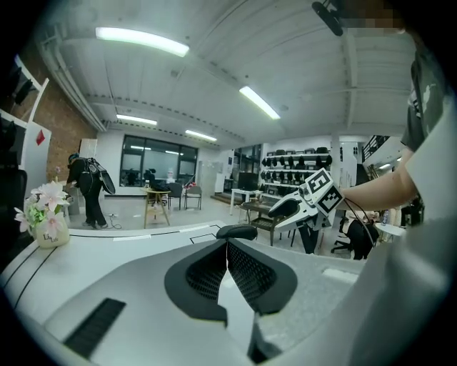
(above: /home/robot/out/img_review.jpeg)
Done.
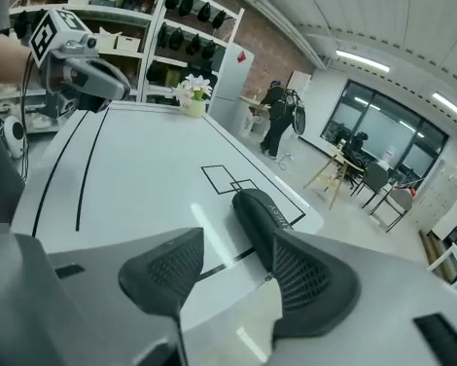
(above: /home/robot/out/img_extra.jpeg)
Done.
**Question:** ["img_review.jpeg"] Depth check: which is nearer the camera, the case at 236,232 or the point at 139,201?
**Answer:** The case at 236,232.

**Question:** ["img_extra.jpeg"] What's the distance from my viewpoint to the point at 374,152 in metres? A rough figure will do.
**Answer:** Around 3.1 meters.

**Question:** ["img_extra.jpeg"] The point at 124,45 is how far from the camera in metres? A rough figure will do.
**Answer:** Around 1.0 meters.

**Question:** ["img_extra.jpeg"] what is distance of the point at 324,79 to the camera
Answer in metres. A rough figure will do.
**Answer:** Around 3.4 meters.

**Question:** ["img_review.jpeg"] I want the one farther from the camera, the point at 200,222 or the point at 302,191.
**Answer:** The point at 200,222.

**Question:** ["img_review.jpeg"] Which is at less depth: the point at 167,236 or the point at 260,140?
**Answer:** The point at 167,236.

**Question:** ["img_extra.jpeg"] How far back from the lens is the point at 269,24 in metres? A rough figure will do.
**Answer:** Around 1.9 meters.

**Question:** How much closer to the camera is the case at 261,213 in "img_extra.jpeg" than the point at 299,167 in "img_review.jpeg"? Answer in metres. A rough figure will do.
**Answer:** 2.3 meters.

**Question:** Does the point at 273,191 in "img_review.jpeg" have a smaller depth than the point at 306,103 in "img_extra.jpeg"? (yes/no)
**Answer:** Yes.

